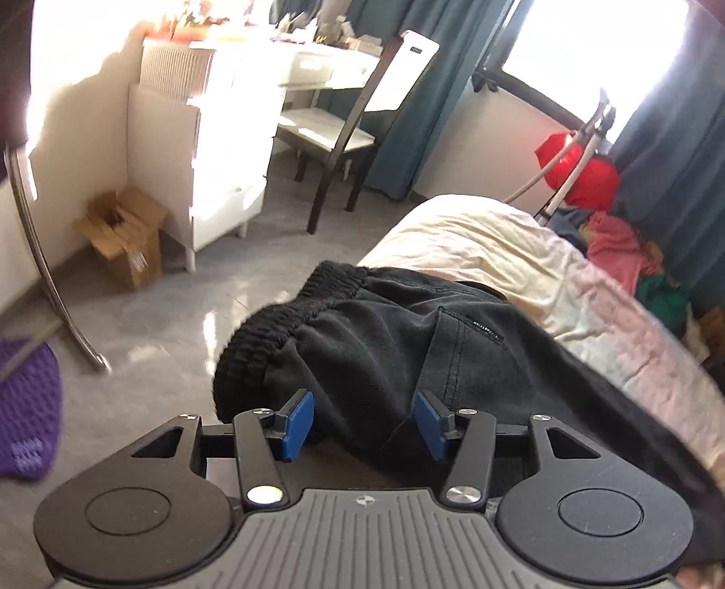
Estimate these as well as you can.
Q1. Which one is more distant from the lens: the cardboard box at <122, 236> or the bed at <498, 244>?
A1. cardboard box

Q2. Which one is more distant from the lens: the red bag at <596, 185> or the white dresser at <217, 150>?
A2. red bag

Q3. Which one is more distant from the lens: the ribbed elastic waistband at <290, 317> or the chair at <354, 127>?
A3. chair

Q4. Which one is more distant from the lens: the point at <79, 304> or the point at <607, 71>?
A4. point at <607, 71>

